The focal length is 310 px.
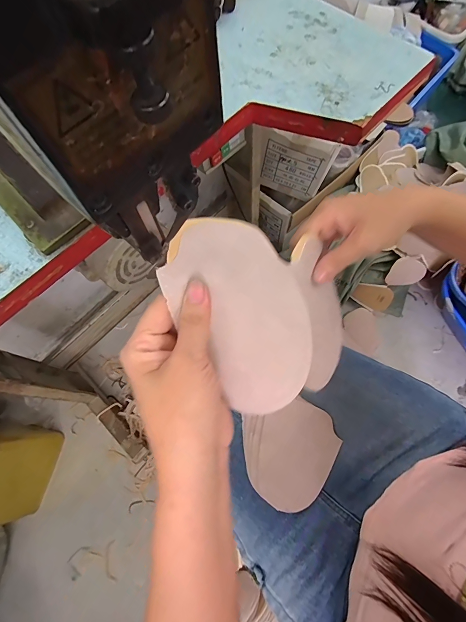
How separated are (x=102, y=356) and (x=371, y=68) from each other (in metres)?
1.061

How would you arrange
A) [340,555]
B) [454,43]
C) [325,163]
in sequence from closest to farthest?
[340,555] < [325,163] < [454,43]

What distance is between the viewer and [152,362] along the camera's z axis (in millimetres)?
185

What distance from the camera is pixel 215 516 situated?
7.31 inches

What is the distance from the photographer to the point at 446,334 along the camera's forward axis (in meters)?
1.041

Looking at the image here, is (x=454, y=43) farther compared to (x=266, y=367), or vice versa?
(x=454, y=43)

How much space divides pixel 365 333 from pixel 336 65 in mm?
796

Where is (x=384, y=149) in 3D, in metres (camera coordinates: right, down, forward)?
(0.516, -0.549, 1.056)

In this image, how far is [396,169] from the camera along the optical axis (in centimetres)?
106.7

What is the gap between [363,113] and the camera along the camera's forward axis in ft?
1.395

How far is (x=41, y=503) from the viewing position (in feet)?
3.156

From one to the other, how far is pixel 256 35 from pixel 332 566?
736 millimetres

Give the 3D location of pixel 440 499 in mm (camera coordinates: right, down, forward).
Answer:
(200, 182, 300)

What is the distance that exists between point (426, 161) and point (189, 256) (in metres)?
1.271

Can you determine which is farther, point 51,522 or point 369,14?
point 51,522

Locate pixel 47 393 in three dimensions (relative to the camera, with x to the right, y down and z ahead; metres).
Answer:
(-0.462, 0.205, 0.772)

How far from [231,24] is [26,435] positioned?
43.75 inches

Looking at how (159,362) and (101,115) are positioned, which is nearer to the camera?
(101,115)

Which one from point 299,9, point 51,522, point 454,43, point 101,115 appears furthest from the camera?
point 454,43

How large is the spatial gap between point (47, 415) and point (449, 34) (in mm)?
2086

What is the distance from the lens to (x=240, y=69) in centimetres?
46.7

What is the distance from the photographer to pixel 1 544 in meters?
0.871

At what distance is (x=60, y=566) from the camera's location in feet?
2.978
